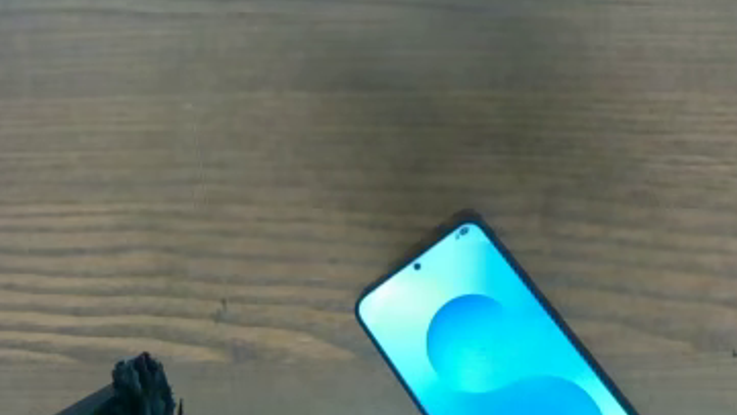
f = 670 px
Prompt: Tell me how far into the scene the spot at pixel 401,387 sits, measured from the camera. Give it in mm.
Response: Approximately 313 millimeters.

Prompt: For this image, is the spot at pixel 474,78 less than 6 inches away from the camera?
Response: No.

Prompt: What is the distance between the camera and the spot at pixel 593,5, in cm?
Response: Approximately 35.7 centimeters.

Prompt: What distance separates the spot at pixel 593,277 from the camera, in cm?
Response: Approximately 31.3 centimeters.

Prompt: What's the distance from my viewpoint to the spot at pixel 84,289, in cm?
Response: Approximately 35.3 centimeters.

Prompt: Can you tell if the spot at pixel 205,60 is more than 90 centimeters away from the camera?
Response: No.

